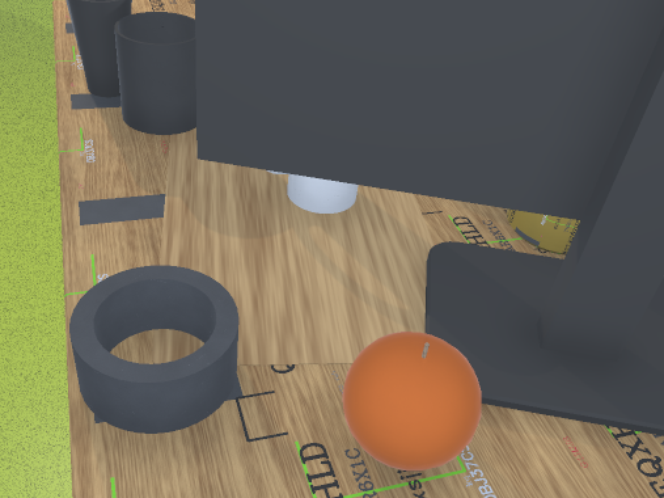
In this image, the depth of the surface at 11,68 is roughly 242.7 centimetres.
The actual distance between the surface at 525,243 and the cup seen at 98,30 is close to 47.2 centimetres.
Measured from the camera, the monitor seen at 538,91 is 41.1 centimetres away.
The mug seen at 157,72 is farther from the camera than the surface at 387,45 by 24.8 centimetres.
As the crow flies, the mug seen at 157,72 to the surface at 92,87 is 13.0 centimetres.
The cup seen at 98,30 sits 69.3 centimetres from the camera.
